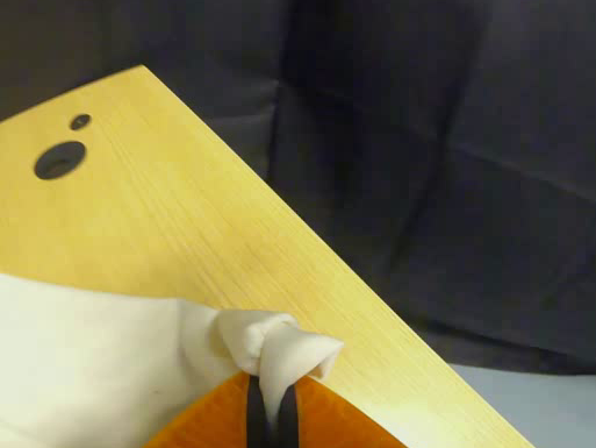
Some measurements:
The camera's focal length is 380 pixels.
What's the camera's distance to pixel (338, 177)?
556 mm, roughly.
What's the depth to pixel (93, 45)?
That's 322 mm.
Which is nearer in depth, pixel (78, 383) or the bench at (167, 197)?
Pixel (78, 383) is the nearer one.
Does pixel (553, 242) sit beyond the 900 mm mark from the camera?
No
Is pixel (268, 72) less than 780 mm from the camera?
Yes
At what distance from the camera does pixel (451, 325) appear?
609 mm from the camera.
